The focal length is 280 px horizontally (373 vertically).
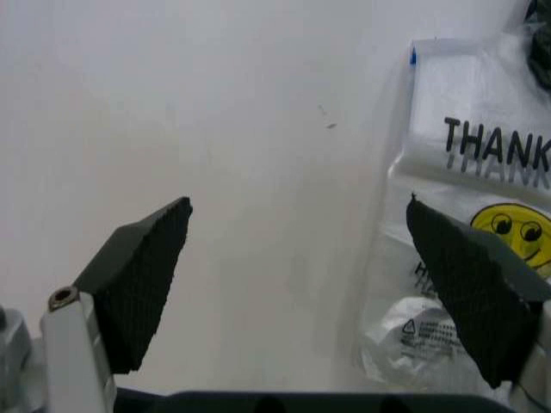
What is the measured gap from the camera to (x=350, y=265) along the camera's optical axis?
0.419 meters

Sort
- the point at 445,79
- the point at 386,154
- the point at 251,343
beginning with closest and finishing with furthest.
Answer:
the point at 445,79, the point at 386,154, the point at 251,343

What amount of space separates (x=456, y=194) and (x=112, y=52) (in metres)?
0.443

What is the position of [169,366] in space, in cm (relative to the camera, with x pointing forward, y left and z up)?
(46.1, 17.6, -19.9)

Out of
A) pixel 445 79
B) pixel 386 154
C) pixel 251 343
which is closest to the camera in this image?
pixel 445 79

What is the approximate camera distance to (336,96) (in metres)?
0.363

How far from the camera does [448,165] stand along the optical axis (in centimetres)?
32.7

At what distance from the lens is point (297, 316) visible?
441 millimetres

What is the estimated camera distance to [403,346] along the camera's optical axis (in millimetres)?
370

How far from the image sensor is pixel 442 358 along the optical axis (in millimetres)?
375

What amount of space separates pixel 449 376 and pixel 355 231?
194mm

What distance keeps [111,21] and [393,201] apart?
38.1 centimetres

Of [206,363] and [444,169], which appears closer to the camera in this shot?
[444,169]

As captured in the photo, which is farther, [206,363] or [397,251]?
[206,363]

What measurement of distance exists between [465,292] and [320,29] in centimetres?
31.3

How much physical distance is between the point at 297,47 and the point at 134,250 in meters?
0.314

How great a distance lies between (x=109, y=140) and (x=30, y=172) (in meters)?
0.118

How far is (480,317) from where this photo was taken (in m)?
0.083

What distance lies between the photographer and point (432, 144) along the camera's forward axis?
0.323 meters

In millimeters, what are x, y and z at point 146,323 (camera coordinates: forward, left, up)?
(92, 42, -29)

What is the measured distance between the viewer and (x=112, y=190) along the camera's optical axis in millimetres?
385

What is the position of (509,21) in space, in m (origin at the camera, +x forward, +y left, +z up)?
(0.343, -0.287, 0.170)
